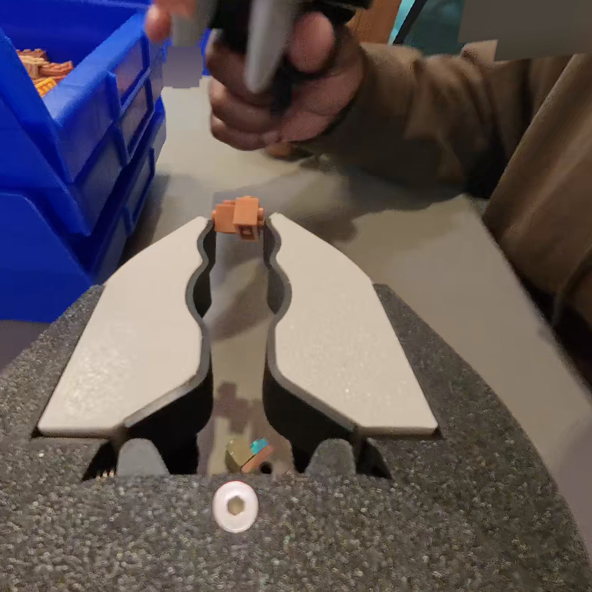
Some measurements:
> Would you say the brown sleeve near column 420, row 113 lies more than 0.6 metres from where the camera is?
no
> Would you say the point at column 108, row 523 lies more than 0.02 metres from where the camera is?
yes
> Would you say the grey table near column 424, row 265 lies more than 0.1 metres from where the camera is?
yes
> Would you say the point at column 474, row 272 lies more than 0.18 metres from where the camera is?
yes
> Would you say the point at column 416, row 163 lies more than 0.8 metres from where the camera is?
no
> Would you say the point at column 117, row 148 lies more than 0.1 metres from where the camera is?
yes
